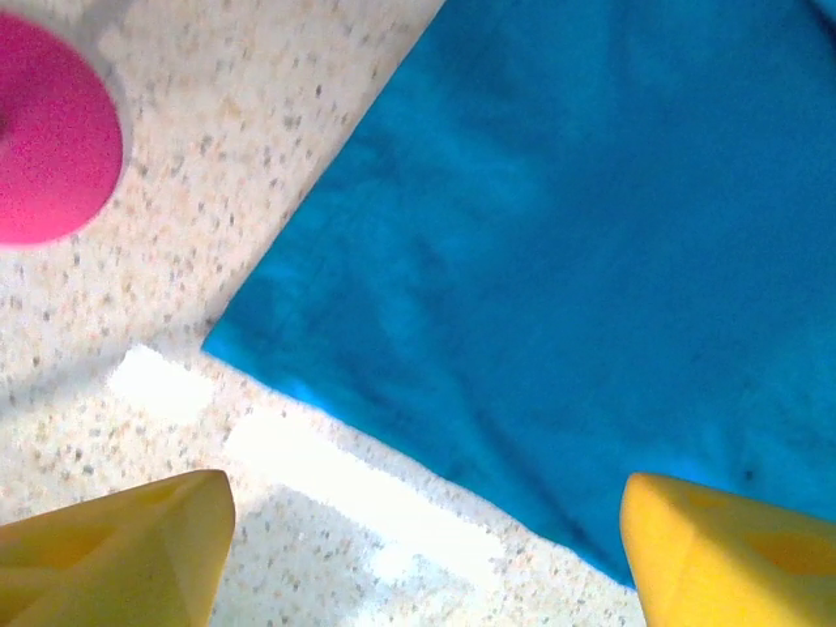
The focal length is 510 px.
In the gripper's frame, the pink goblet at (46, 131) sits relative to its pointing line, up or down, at 50 millimeters up.
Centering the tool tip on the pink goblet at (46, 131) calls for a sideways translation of 128 millimeters to the left.
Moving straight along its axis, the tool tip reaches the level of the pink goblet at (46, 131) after 108 millimeters.
